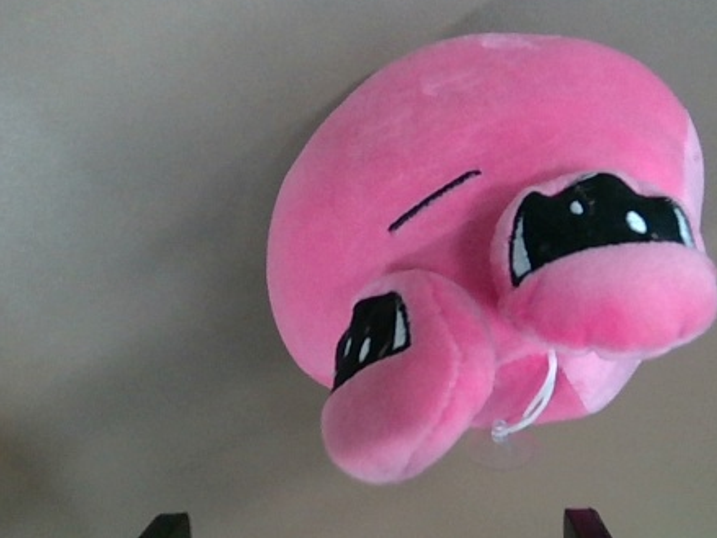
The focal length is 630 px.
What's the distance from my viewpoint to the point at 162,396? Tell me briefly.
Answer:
In this image, the depth of the point at 162,396 is roughly 0.396 metres.
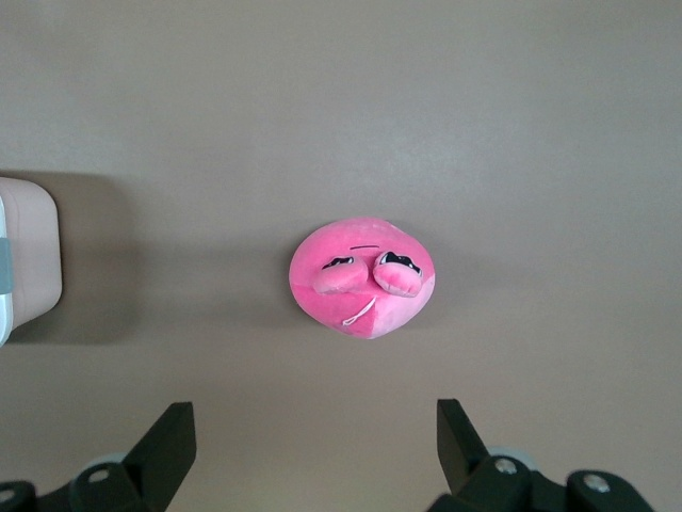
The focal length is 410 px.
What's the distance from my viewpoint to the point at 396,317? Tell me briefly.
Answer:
In this image, the depth of the point at 396,317 is roughly 0.487 metres.
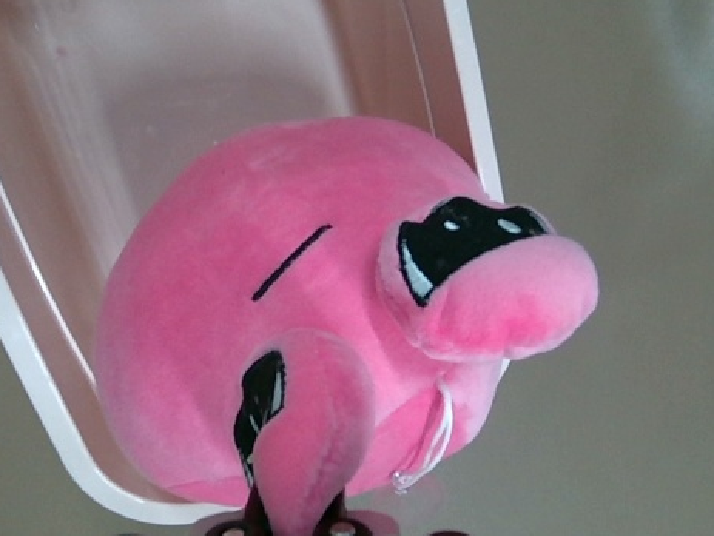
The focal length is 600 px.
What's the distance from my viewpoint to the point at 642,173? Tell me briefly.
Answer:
In this image, the depth of the point at 642,173 is roughly 0.487 metres.
